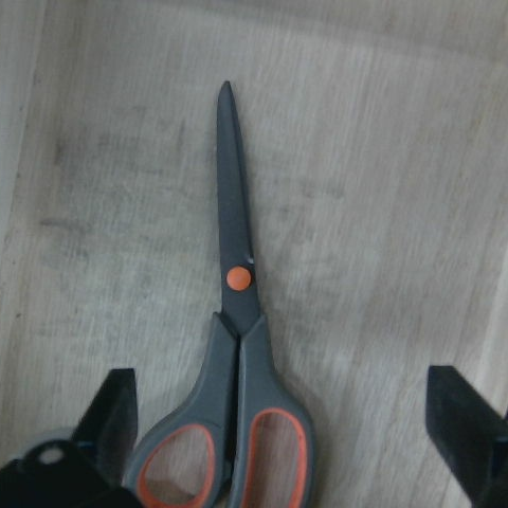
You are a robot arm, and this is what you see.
finger alignment to the whole scissors (mm): left 20, down 30
TCP to the whole scissors along tool axis (mm): 35
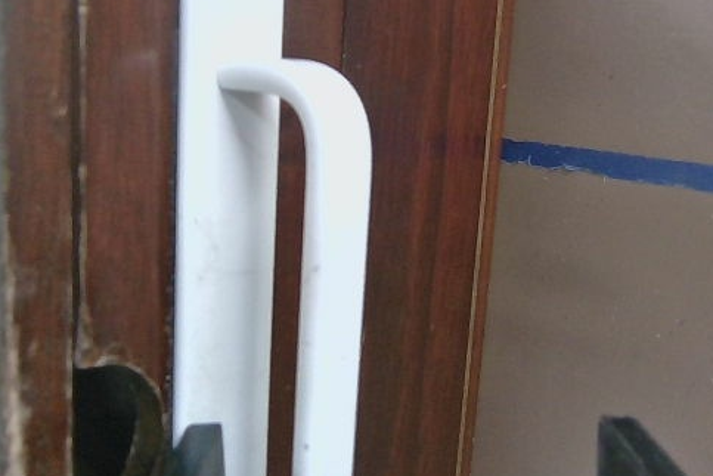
finger alignment to the white bar handle located at [236, 74] (mm): left 36, up 83
